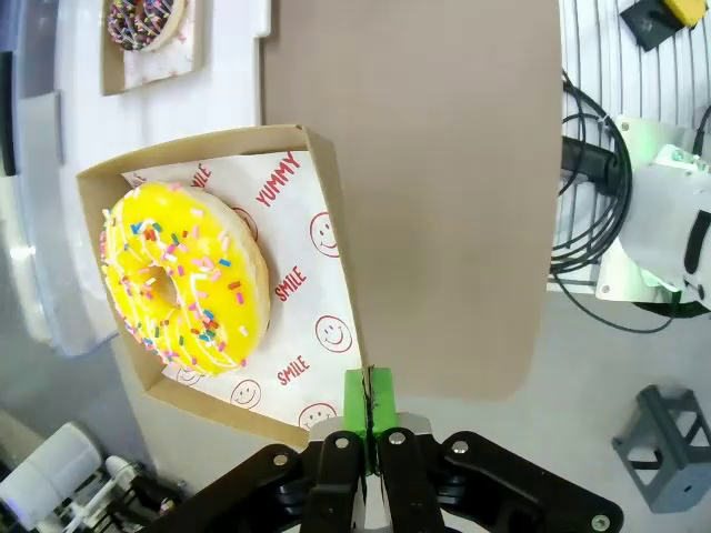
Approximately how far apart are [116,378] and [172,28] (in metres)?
2.134

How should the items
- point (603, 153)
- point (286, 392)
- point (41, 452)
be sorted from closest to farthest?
1. point (286, 392)
2. point (603, 153)
3. point (41, 452)

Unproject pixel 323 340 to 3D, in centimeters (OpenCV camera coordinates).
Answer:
(-1.3, 2.9, 16.7)

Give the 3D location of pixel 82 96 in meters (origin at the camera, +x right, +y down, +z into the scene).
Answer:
(-0.335, -0.217, 0.383)

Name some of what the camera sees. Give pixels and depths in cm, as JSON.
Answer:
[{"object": "cardboard tray", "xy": [201, 150], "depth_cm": 14.5}]

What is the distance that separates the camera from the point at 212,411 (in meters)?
0.207

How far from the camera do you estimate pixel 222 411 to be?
208mm

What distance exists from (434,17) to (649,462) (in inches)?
70.91

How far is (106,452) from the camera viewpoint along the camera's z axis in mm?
2262

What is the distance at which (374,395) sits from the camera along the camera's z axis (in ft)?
0.419

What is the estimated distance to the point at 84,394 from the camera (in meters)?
2.073

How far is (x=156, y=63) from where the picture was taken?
0.350m

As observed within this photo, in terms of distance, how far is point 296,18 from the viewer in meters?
0.314

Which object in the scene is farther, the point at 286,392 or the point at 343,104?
the point at 343,104

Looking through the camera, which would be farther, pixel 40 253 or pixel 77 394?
pixel 77 394

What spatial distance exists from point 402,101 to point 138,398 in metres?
2.181

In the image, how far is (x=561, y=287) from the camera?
46.6 centimetres

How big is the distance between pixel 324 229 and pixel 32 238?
26.1 centimetres
